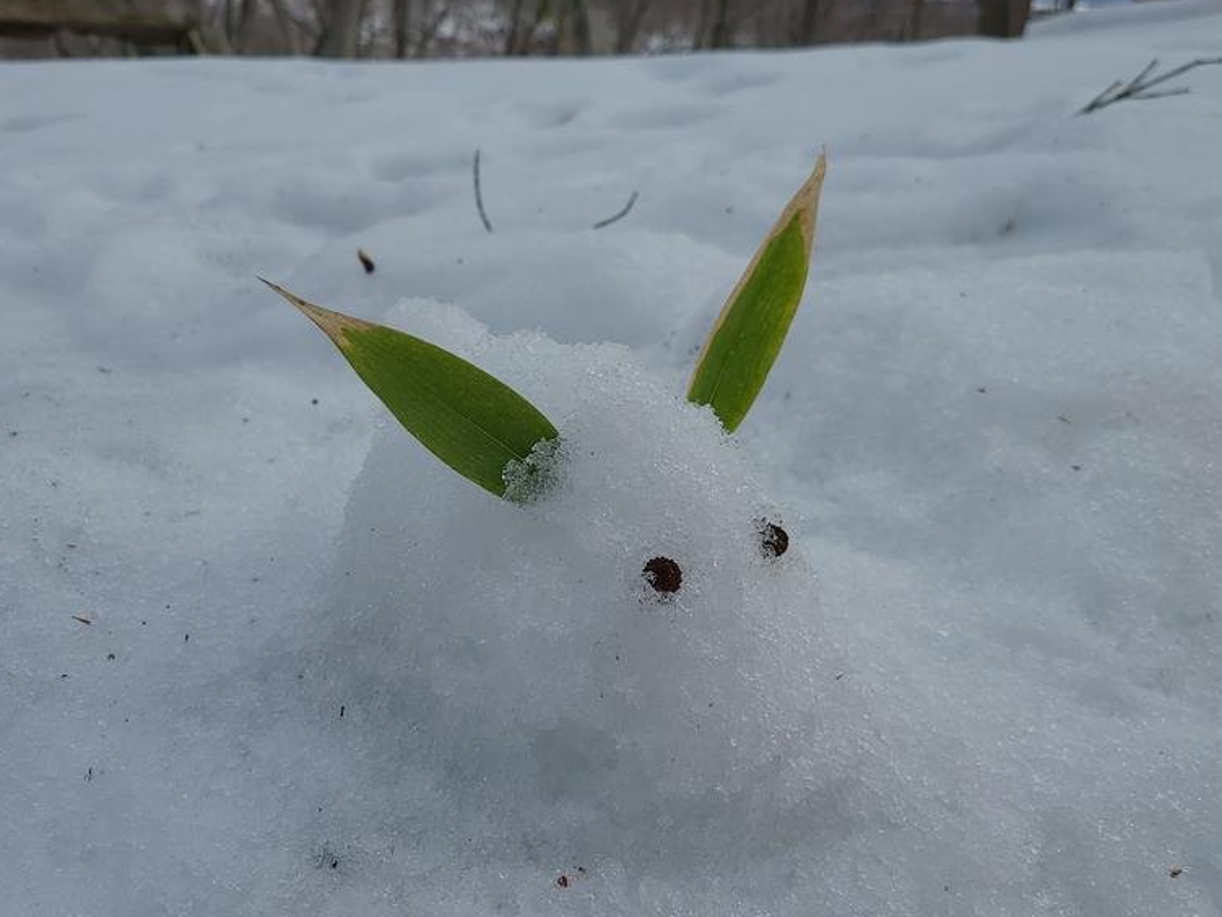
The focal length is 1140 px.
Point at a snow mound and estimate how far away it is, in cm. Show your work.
Position in the image: (580, 612)
Edge pixels: (366, 462), (816, 773)
Span in the image = sqrt((816 - 366)^2 + (773 - 462)^2) = 547 px
Actual span ≈ 17.3 cm
Distance from the camera = focal length * actual span / span in the image = 1140 * 17.3 / 547 = 36.1 cm
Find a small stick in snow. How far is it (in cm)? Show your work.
Position in the image: (1144, 86)
Edge pixels: (1074, 114), (1221, 57)
Span in the image = sqrt((1221 - 1074)^2 + (114 - 57)^2) = 158 px
Actual span ≈ 13.4 cm
Distance from the camera = focal length * actual span / span in the image = 1140 * 13.4 / 158 = 96.7 cm
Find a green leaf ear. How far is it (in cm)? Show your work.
Position in the image: (437, 397)
Edge pixels: (259, 277), (524, 457)
Span in the image = sqrt((524 - 259)^2 + (457 - 277)^2) = 320 px
Actual span ≈ 10.3 cm
Distance from the camera = focal length * actual span / span in the image = 1140 * 10.3 / 320 = 36.7 cm
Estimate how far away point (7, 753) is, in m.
0.363
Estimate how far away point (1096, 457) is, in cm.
50.9
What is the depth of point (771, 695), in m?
0.349
